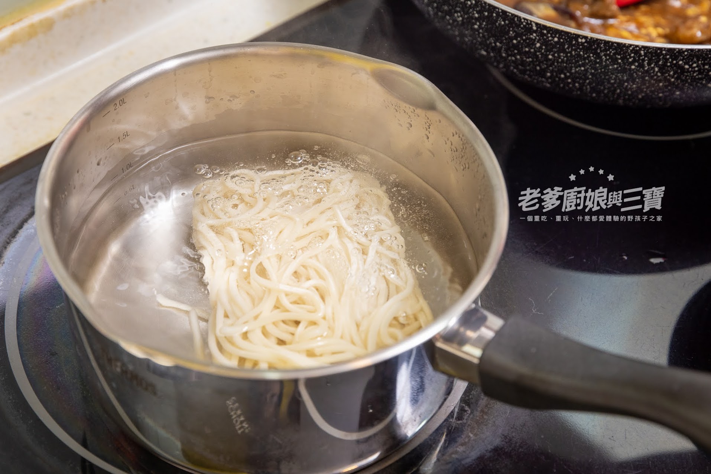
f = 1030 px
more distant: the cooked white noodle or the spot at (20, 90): The spot at (20, 90)
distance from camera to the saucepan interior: 45.6 centimeters
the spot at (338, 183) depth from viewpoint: 44.4 centimeters
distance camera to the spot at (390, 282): 41.1 centimeters
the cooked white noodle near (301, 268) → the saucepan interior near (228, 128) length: 8.0 centimeters
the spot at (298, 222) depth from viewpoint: 43.0 centimeters
